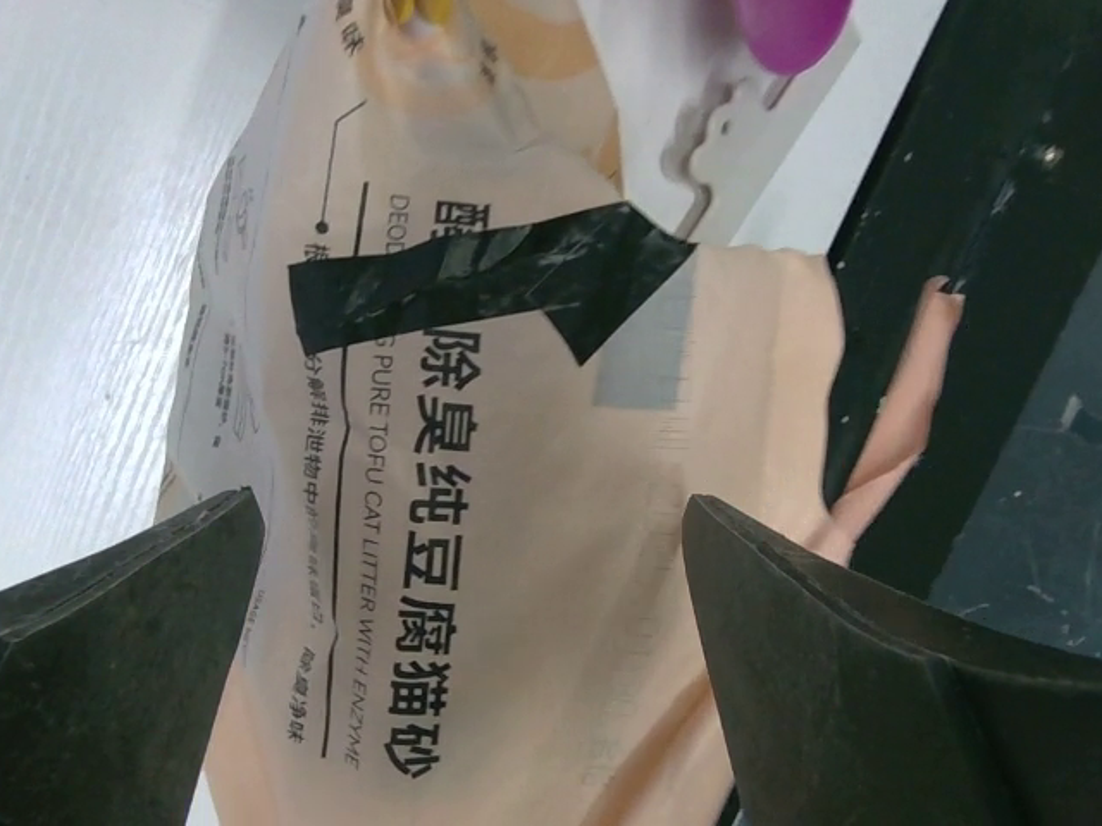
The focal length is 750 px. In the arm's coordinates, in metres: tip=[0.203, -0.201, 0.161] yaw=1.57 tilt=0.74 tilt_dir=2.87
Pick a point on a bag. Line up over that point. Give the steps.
Bag: at (481, 448)
Going straight down, the gripper lands at: (473, 504)
Gap right in the picture ≈ 0.001 m
Gap up in the picture ≈ 0.012 m
Picture right, in the arm's axes = (cos(yaw), sin(yaw)) = (cos(1.57), sin(1.57)) = (0.001, 1.000)
Picture up, in the arm's axes = (-sin(yaw), cos(yaw)) = (-1.000, 0.001)
Move = gap right · picture right + gap up · picture up = 0.001 · (0.001, 1.000) + 0.012 · (-1.000, 0.001) = (-0.012, 0.001) m
Goal = tip + move = (0.203, -0.201) + (-0.012, 0.001) = (0.191, -0.200) m
Distance to move = √((-0.012)² + 0.001²) = 0.012 m
Lined up before the move (within 0.02 m)? 0.012 < 0.02, so yes
